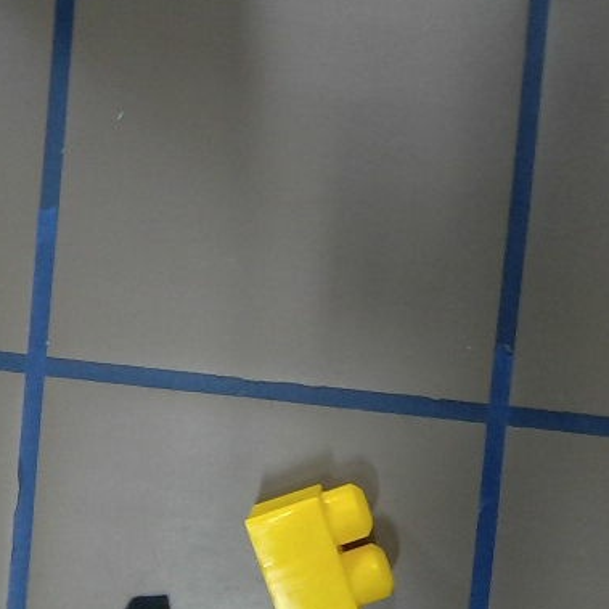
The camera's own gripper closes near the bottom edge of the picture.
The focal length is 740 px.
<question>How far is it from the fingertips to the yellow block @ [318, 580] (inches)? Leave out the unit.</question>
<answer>7.9</answer>
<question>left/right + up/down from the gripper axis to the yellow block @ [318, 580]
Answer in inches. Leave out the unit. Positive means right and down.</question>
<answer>-1.1, 3.1</answer>
